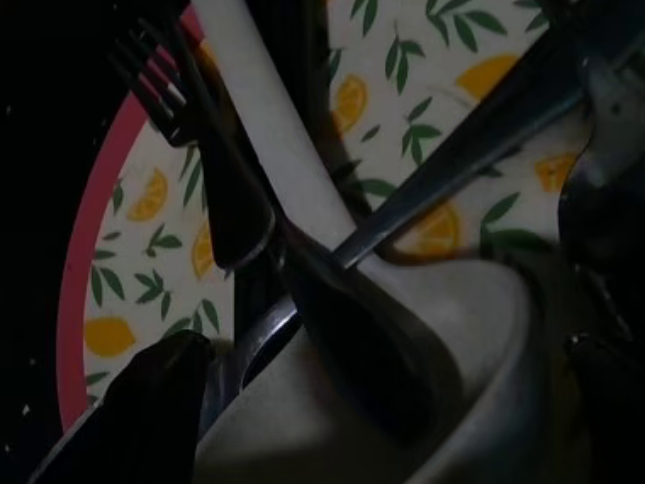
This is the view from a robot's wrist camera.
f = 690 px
From where the picture was taken, the fork near (228, 182) is about 7 inches away.
In this image, the depth of the white ladle-like spoon near (267, 450) is roughly 5 inches.
The dark spoon near (521, 89) sits 6 inches from the camera.
The distance between the camera and the spot at (454, 114) comes out to 6 inches.
